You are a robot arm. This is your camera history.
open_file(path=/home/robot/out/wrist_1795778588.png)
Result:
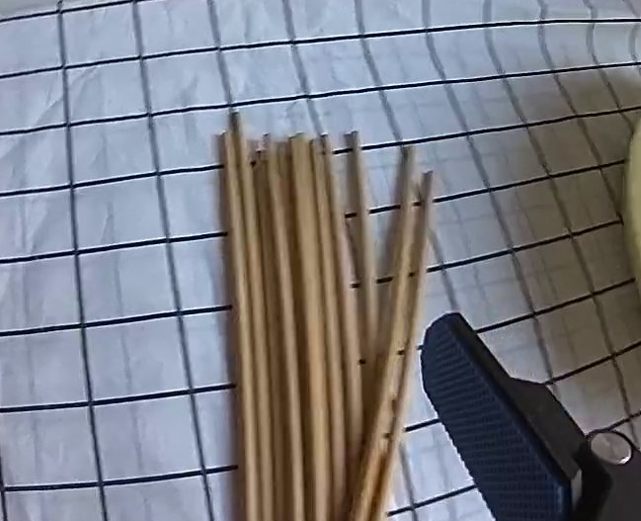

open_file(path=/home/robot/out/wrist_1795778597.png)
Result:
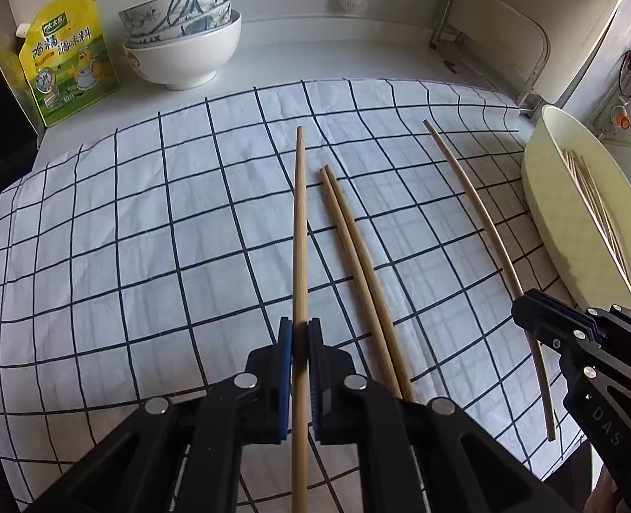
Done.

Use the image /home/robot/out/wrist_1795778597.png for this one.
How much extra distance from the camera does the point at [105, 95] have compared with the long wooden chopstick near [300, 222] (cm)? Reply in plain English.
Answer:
10.7 centimetres more distance.
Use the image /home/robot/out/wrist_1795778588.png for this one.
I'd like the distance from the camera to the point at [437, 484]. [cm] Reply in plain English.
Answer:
About 28.6 centimetres from the camera.
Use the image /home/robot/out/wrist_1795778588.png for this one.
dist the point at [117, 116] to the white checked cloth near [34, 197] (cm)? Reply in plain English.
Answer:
Just about 6.7 centimetres.
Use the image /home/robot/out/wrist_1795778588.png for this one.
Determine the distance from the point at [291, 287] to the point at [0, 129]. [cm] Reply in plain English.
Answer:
18.6 centimetres or so.
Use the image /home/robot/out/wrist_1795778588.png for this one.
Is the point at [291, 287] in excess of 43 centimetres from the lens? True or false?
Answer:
false
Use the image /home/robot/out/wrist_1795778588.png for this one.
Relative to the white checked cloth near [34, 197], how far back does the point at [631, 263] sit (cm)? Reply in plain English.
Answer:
Something like 5.1 centimetres.
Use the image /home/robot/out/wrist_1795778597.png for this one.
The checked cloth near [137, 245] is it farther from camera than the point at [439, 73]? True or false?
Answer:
false
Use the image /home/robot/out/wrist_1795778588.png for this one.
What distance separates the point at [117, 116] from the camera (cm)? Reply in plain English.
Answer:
32.1 centimetres.
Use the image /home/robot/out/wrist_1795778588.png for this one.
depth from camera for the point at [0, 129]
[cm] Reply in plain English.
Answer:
Somewhere near 30.2 centimetres.
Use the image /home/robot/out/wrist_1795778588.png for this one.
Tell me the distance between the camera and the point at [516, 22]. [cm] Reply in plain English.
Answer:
Depth: 39.3 centimetres.
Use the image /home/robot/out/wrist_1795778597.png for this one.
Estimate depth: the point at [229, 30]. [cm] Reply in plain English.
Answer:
Its depth is about 21.1 centimetres.
